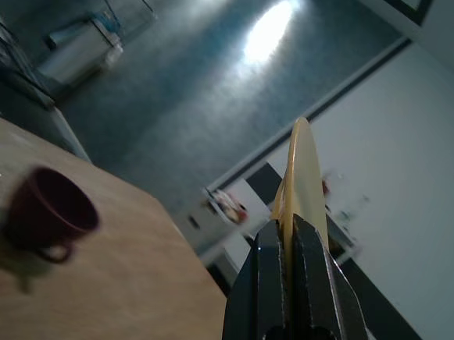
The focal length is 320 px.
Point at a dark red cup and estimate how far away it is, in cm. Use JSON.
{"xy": [48, 214], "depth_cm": 31.6}
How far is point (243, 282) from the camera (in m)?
0.079
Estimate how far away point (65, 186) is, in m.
0.380
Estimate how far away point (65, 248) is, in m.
0.403
